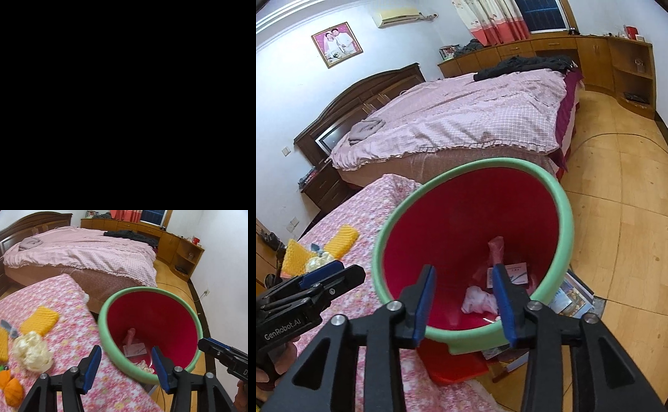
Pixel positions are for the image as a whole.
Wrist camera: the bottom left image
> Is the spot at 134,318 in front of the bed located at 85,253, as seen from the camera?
yes
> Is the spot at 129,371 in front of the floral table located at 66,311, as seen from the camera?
yes
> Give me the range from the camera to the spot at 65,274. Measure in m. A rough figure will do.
roughly 0.33 m
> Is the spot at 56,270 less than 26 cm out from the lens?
no
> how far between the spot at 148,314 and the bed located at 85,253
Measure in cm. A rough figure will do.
roughly 58 cm
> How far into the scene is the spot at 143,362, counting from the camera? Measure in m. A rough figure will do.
roughly 0.37 m
